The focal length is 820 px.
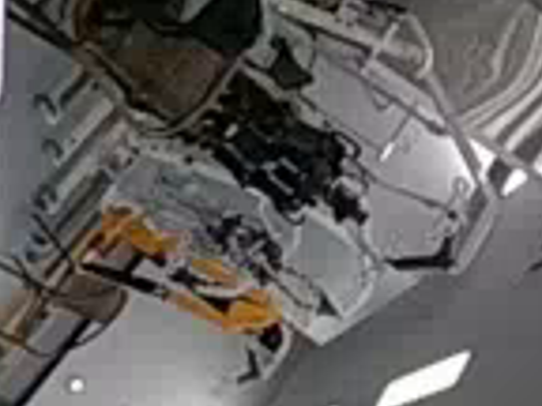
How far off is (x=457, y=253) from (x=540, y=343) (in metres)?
1.776

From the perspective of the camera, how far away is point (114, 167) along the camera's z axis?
5.263 m

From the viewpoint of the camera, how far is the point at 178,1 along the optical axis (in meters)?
1.389

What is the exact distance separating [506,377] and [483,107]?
1.553m

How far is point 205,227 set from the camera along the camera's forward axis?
423.9 centimetres

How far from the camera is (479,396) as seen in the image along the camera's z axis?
499.1 centimetres

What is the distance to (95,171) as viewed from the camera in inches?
190.98

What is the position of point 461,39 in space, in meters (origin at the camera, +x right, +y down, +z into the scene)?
(1.016, -0.900, 4.655)

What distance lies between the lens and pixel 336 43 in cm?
379.9

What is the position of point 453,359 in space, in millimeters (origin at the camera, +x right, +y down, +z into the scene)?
(1212, 1067, 5804)

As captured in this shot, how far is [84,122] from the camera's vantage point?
4.011 metres

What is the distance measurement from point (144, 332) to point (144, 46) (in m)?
8.046

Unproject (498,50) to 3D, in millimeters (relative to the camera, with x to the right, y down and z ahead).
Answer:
(1208, -830, 4639)

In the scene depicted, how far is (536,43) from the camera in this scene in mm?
4582

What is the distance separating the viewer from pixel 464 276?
6.742 meters

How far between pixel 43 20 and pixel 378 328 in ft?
21.820
